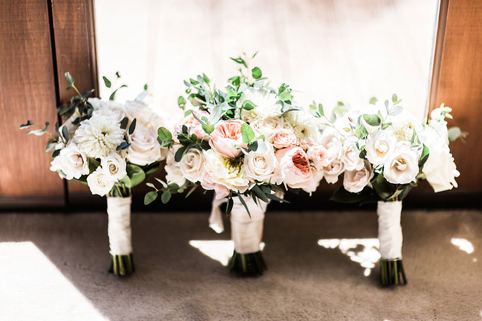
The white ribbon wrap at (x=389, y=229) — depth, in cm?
Approx. 115.5 centimetres
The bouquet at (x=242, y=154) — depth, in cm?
Approx. 103.4 centimetres
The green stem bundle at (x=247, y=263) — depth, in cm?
Approx. 118.5 centimetres
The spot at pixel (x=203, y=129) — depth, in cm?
Approx. 104.8 centimetres
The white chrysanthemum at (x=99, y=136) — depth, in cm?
Approx. 106.2 centimetres
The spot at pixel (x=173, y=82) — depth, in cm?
Approx. 133.9 centimetres
